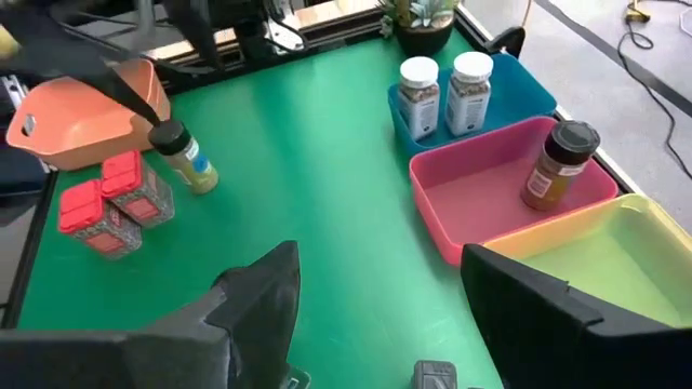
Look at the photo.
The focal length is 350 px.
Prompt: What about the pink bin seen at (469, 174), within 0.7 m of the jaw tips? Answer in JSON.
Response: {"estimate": true}

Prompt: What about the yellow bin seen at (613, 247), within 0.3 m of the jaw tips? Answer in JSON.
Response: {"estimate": false}

